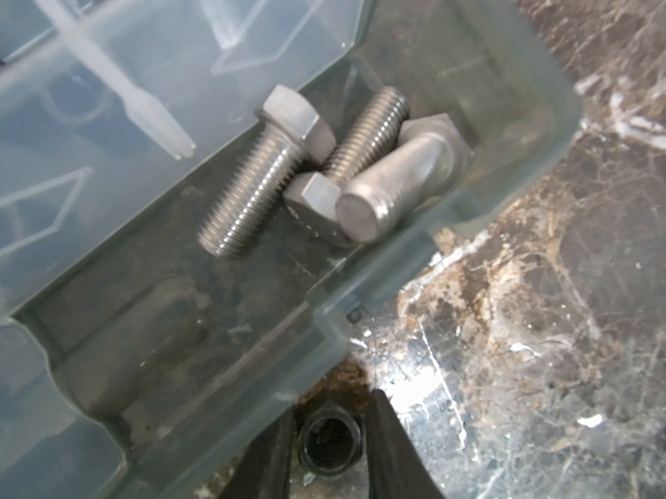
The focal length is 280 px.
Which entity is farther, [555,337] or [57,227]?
[555,337]

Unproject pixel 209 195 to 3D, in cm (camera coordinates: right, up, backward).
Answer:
(-4.3, 1.8, -9.8)

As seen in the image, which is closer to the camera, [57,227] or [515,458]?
[57,227]

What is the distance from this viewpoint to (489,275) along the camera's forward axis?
0.109 m

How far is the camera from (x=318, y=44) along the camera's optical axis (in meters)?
0.089

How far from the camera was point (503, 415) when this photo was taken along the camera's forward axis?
10.7cm

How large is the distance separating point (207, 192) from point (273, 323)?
49 mm

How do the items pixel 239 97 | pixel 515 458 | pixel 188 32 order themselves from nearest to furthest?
pixel 188 32 → pixel 239 97 → pixel 515 458

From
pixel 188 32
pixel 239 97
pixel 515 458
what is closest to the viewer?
pixel 188 32

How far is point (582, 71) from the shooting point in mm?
118

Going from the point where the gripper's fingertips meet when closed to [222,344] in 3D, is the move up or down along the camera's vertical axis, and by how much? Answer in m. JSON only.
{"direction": "up", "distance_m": 0.020}

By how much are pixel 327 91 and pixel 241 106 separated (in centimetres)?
3.4

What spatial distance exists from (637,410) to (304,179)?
154 millimetres

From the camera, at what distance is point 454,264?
108 mm

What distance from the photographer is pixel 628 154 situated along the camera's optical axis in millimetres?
118

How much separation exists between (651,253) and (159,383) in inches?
7.67

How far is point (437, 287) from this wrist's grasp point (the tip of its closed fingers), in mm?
57

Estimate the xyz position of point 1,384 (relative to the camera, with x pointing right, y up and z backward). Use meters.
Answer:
(-0.087, -0.033, -0.073)

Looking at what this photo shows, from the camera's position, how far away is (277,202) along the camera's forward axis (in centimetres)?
9.1

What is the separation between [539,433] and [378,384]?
0.065 m

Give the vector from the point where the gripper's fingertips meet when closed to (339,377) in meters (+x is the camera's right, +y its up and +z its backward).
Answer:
(0.004, 0.008, -0.007)

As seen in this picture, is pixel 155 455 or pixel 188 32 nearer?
pixel 188 32

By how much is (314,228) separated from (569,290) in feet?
0.341

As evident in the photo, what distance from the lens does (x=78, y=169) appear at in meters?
0.063

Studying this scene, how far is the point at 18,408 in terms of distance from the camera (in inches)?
2.87

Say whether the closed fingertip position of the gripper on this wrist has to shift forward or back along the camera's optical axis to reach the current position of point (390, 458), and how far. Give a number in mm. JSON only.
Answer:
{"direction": "back", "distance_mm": 28}

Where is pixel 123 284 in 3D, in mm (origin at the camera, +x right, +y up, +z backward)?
(-71, -11, -94)
